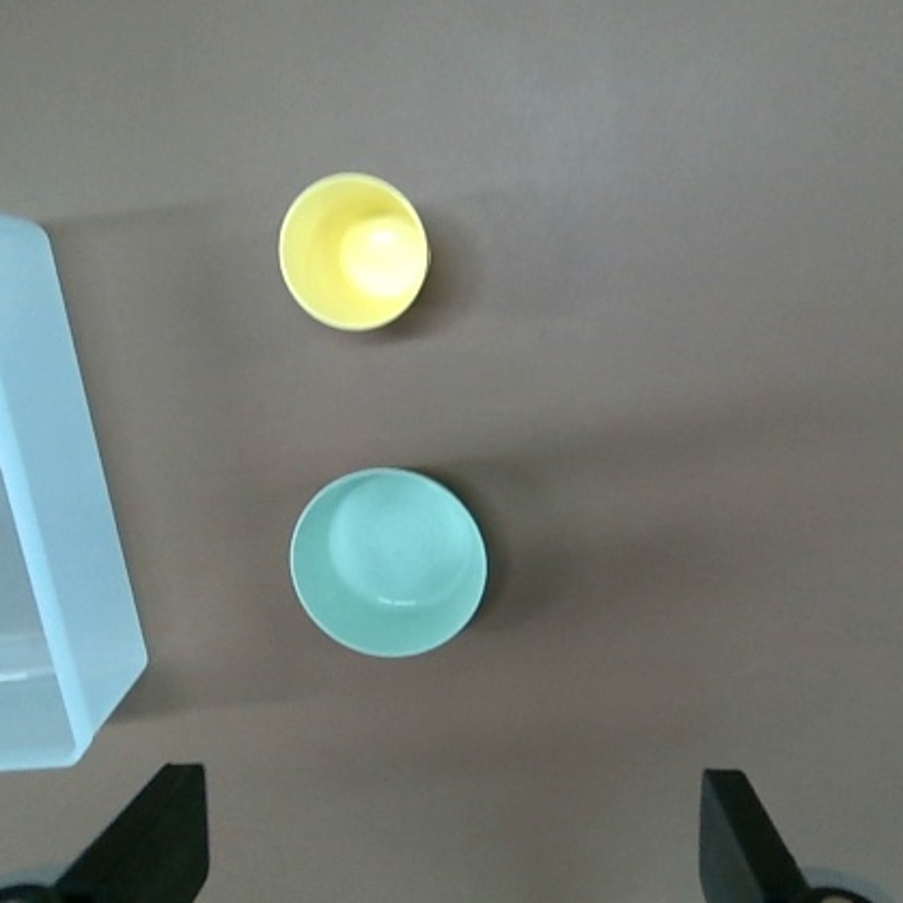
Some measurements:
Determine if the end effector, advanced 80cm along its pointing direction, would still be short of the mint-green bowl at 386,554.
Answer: No
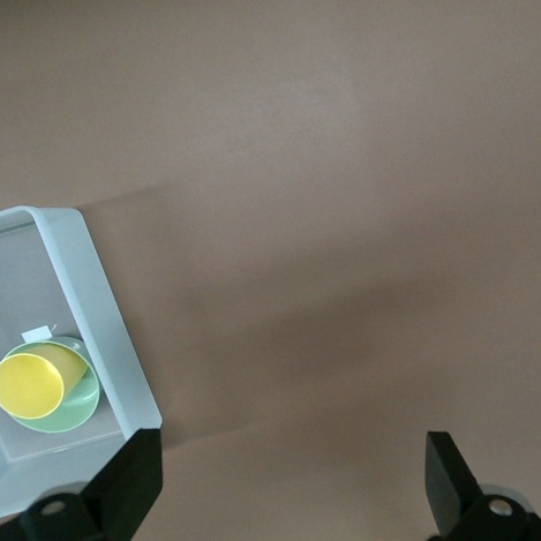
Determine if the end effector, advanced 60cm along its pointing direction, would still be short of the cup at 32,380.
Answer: No
